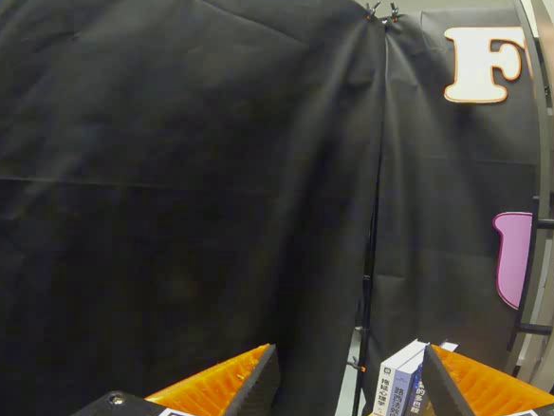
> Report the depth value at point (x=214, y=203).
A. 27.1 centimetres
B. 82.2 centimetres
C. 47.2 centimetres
C
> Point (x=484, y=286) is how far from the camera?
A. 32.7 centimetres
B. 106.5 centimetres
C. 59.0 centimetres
C
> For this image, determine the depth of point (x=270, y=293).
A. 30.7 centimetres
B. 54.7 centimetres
B
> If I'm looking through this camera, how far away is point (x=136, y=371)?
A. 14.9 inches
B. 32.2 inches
A
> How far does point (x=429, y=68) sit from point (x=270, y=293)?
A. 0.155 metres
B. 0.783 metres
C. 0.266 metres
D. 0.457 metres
B
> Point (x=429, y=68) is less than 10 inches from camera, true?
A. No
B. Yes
A
